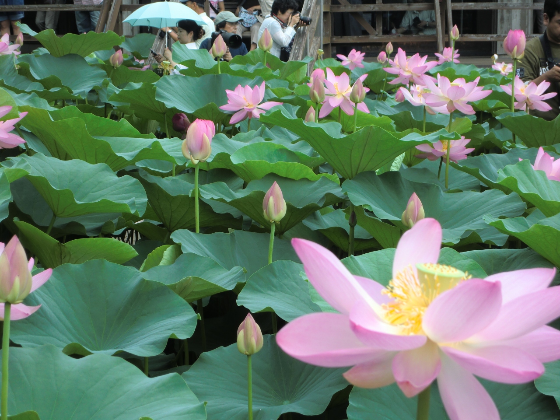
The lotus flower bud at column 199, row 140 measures 0.07 m across.
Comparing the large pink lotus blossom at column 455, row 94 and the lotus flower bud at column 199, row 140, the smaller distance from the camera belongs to the lotus flower bud.
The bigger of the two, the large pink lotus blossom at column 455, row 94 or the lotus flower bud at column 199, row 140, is the large pink lotus blossom.
